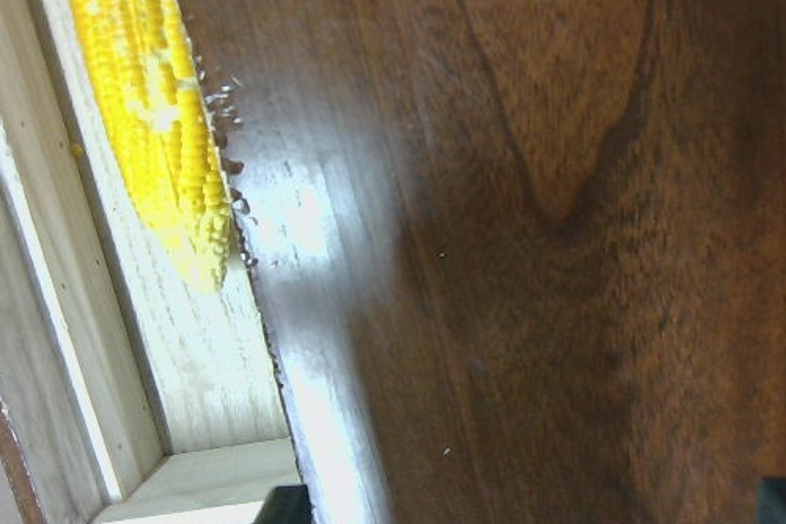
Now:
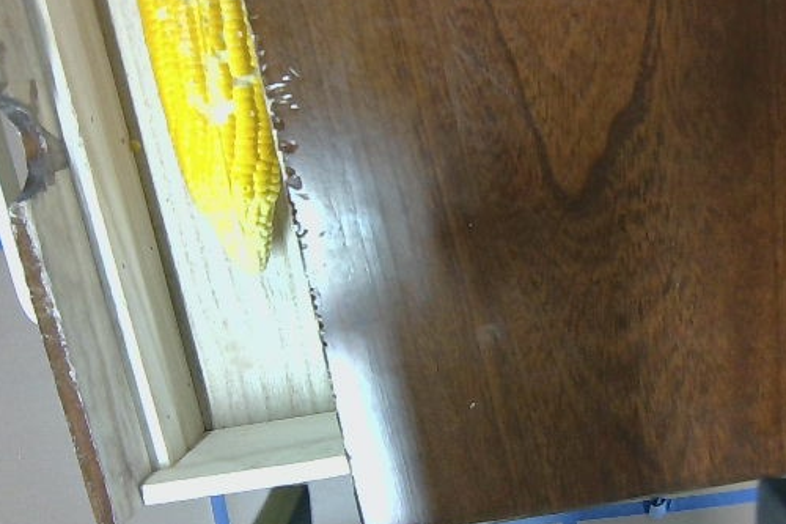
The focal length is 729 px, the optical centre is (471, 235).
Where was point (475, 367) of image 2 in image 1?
[448, 410]
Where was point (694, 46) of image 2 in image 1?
[697, 51]
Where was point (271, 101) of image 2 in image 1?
[211, 114]
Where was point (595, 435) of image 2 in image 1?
[581, 482]
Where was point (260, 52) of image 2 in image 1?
[197, 58]
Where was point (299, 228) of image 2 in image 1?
[247, 258]
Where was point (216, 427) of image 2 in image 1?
[175, 451]
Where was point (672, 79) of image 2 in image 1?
[671, 89]
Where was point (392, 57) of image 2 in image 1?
[350, 64]
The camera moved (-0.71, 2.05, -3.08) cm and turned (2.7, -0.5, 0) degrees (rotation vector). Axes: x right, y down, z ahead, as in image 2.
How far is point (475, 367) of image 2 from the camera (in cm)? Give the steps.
Same point in image 1: (448, 410)
Lens distortion: small
Without the rotation = (448, 410) rotated by (-2.7, 0.5, 0) degrees = (454, 447)
Parallax in y = 447 - 367 = 80 px
Pixels from centre = 447 - 235 = 212 px
Depth = (focal length · move down - pixels from centre · move ahead) / parallax = (729 · 2.05 - 212 · (-3.08)) / 80 = (1494.45 - (-652.96)) / 80 = 2147.41 / 80 = 26.8 cm
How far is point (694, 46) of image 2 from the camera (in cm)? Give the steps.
Same point in image 1: (697, 51)
Lens distortion: small
Without the rotation = (697, 51) rotated by (-2.7, 0.5, 0) degrees = (702, 87)
Parallax in y = 87 - 46 = 41 px
Pixels from centre = 87 - 235 = -148 px
Depth = (focal length · move down - pixels from centre · move ahead) / parallax = (729 · 2.05 - (-148) · (-3.08)) / 41 = (1494.45 - 455.84) / 41 = 1038.61 / 41 = 25.3 cm
